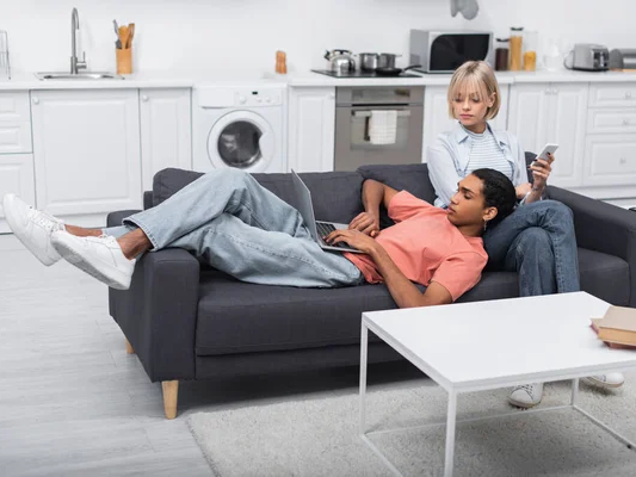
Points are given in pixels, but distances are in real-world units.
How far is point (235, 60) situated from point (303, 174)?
98.5 inches

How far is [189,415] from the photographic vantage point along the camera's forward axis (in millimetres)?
3058

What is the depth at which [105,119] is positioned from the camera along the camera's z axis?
5.24m

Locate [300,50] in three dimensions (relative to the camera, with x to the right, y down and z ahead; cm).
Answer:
(-11, -115, 607)

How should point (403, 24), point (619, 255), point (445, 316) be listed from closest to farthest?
point (445, 316) → point (619, 255) → point (403, 24)

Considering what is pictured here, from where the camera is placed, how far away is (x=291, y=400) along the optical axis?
3187 millimetres

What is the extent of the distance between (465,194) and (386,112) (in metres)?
2.50

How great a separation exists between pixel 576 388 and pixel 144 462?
1357 mm

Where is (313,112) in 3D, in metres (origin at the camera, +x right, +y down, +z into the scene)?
(-0.03, -0.71, 5.61)

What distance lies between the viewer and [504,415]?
3081mm

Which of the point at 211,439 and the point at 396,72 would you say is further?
the point at 396,72

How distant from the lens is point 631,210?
3.79 meters

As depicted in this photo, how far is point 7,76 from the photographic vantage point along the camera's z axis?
17.3ft

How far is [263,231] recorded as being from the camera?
315 cm

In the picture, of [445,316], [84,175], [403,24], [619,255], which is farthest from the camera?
[403,24]

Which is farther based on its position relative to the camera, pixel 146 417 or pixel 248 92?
pixel 248 92

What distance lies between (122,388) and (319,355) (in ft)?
2.22

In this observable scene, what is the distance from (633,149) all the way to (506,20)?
3.82 ft

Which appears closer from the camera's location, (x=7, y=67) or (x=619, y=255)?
(x=619, y=255)

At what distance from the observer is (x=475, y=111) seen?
11.7 ft

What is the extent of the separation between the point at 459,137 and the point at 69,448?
1763mm

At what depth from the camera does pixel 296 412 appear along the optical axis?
3073mm

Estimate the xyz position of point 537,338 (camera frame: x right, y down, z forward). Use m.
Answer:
(0.58, 0.26, 2.62)
